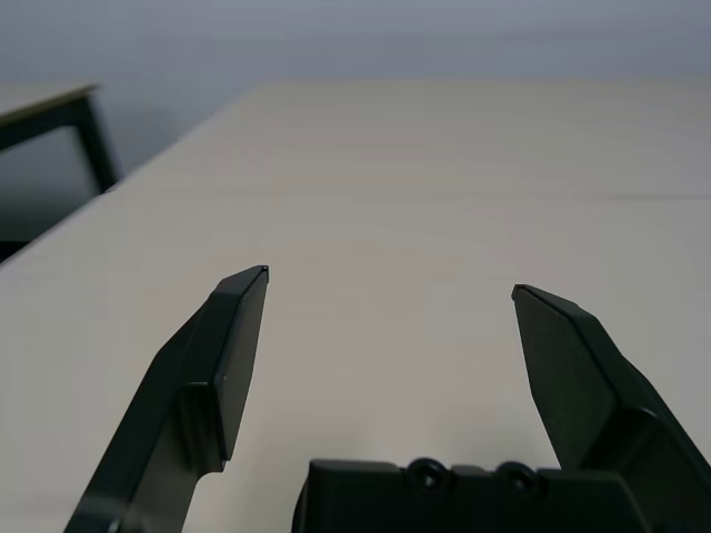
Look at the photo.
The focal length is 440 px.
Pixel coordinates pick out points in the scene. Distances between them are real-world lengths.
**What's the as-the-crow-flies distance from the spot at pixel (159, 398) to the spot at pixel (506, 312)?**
roughly 21.8 cm

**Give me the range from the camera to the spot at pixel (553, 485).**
roughly 6.1 cm

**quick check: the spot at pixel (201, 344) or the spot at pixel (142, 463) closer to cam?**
the spot at pixel (142, 463)

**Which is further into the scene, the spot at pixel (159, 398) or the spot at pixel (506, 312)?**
the spot at pixel (506, 312)

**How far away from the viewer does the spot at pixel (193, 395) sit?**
roughly 8.1 cm

